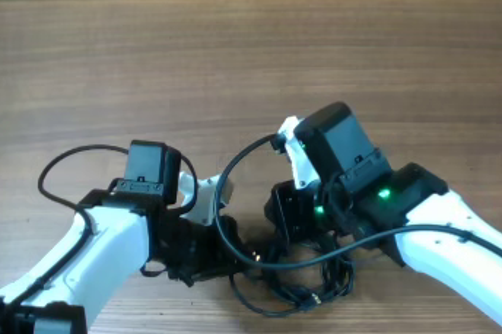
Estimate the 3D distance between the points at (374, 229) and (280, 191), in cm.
16.3
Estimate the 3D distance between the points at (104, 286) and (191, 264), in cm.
22.8
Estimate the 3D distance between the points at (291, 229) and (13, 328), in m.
0.32
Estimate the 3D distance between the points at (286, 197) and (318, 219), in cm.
4.4
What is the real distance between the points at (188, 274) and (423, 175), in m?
0.35
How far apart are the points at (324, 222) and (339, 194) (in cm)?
4.7
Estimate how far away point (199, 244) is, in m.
0.78
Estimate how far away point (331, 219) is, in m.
0.70
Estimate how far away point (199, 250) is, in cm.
77.8
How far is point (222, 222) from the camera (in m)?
0.79
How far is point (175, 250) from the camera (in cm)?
75.4
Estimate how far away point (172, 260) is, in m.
0.76
